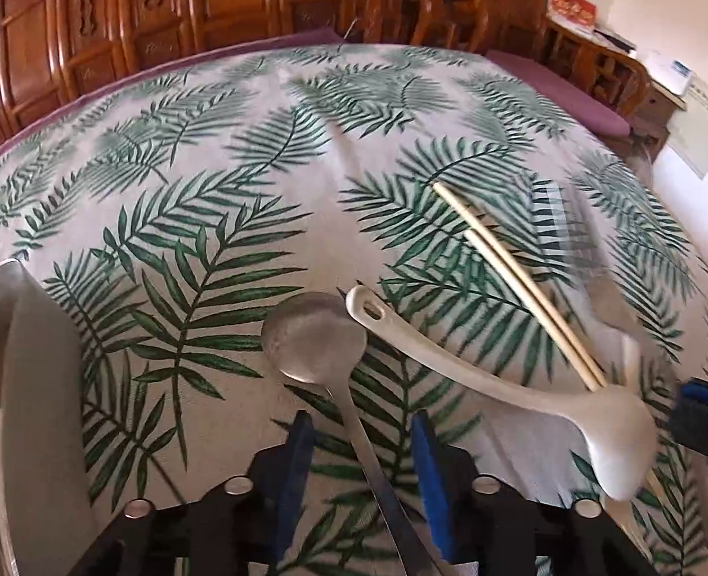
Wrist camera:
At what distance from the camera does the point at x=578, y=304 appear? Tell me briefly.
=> The depth of the point at x=578, y=304 is 17.2cm.
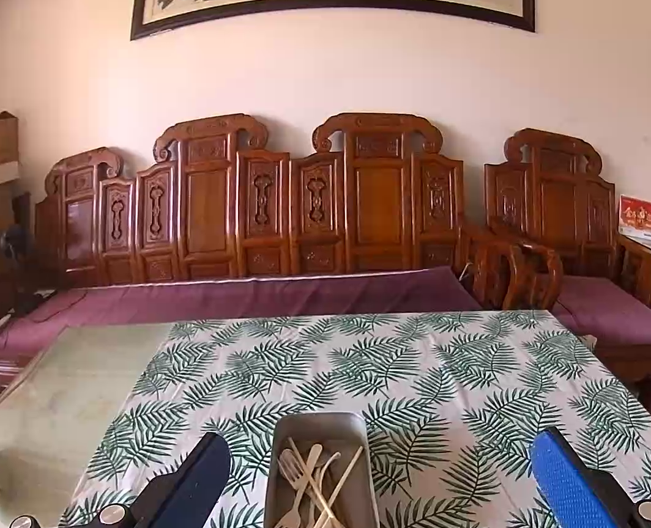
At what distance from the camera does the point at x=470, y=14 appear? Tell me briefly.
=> The depth of the point at x=470, y=14 is 130.0cm.
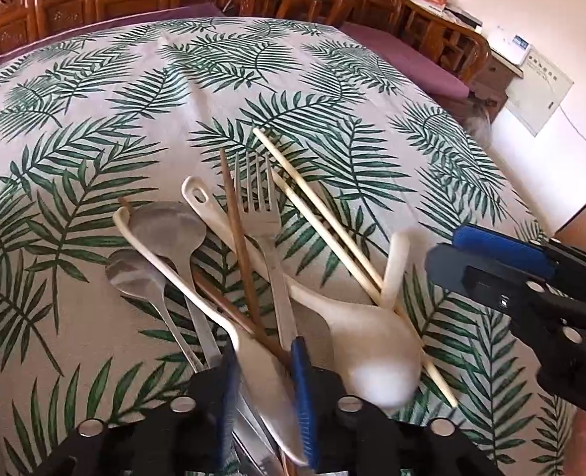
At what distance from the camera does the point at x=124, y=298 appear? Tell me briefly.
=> The depth of the point at x=124, y=298 is 13.5cm.
